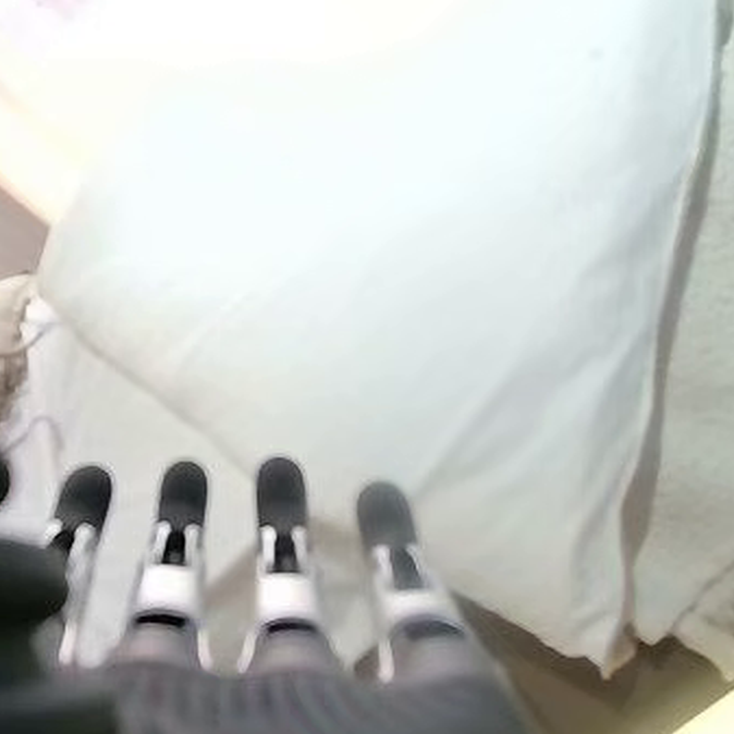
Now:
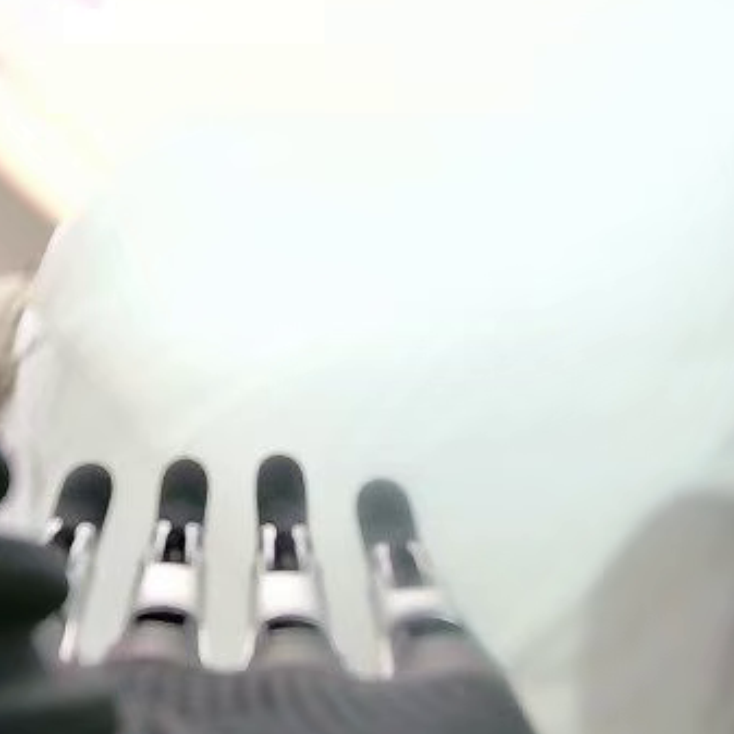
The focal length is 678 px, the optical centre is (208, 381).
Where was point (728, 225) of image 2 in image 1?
[593, 119]
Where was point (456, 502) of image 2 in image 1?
[402, 357]
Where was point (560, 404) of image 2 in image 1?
[476, 271]
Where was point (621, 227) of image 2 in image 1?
[519, 133]
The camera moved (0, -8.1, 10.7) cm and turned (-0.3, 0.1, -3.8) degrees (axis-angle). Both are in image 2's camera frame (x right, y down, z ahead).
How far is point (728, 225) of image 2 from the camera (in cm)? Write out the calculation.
In image 1: (593, 119)
Lens distortion: too large to triangulate
Depth ≈ 36.7 cm
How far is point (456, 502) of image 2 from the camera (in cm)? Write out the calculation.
In image 1: (402, 357)
Lens distortion: small
Corrected for the turn = (402, 357) rotated by (0.3, -0.1, 3.8) degrees = (402, 366)
Parallax in y = 366 - 502 = -136 px
Pixels from centre = 366 - 381 = -15 px
Depth = (focal length · move down - pixels from centre · move ahead) / parallax = (678 · (-8.1) - (-15) · 10.7) / (-136) = (-5491.8 - (-160.5)) / (-136) = -5331.3 / (-136) = 39.2 cm
